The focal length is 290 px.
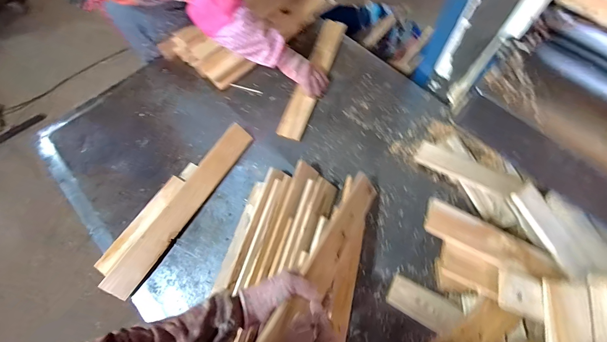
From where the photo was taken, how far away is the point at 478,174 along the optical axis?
30.95 inches

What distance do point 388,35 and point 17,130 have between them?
2133 millimetres

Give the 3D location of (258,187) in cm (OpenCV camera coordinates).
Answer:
(-12.0, 4.4, 78.5)

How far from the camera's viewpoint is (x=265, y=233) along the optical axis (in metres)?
0.712

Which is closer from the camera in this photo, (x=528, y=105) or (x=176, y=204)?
(x=528, y=105)

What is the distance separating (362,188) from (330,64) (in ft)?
1.563

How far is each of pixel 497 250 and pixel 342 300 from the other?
1.115ft

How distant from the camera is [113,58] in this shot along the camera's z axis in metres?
1.901

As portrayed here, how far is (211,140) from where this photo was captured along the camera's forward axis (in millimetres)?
869

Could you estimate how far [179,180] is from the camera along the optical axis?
795mm

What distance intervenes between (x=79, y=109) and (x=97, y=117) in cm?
8.7

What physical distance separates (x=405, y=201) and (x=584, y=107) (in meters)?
0.415

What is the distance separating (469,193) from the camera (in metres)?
0.779

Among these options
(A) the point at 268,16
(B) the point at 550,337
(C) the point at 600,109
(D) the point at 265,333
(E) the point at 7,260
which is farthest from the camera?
(E) the point at 7,260

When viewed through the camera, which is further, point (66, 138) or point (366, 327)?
point (66, 138)

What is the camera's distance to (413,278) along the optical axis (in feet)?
2.289

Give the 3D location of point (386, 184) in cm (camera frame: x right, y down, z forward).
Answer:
(22.7, 3.6, 80.6)

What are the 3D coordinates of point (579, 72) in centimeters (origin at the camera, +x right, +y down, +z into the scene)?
(59.5, -21.4, 63.5)

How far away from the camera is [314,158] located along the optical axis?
33.36 inches

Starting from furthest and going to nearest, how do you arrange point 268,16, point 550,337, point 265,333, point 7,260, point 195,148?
point 7,260, point 268,16, point 195,148, point 550,337, point 265,333

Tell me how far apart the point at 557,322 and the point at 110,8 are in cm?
130.2

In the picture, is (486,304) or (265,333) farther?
(486,304)

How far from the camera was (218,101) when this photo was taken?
0.927 m
